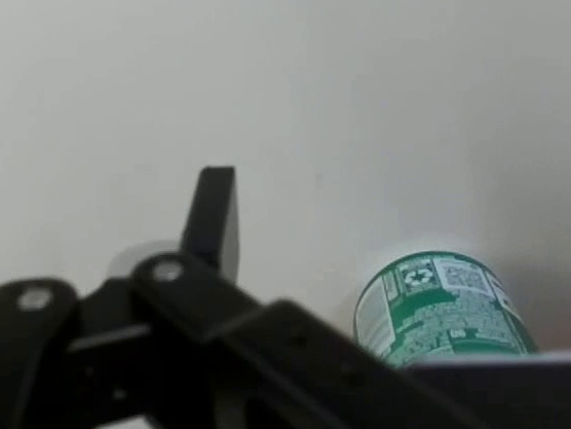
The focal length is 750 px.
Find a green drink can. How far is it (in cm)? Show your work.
Pixel: (434, 309)
Edge pixels: (354, 314), (510, 299)
Span in the image = sqrt((510 - 354)^2 + (314 - 299)^2) = 157 px
True span: about 5.3 cm
Distance from the camera = focal length * true span / span in the image = 750 * 5.3 / 157 = 25.3 cm
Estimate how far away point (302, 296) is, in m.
0.27
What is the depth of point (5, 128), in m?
0.26
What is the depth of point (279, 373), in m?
0.08
